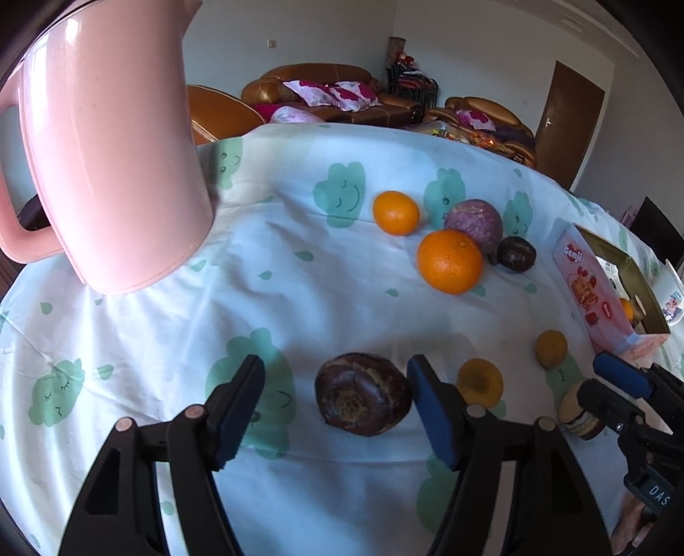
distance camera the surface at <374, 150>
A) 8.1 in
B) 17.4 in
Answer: A)
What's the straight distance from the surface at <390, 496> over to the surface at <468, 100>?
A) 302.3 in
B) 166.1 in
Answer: B)
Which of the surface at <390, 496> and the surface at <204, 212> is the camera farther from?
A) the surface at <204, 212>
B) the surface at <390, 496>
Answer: A)
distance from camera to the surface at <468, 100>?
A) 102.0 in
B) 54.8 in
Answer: A)
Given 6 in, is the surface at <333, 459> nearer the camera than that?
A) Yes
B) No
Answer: A)
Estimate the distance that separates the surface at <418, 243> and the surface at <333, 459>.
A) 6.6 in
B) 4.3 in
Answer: A)
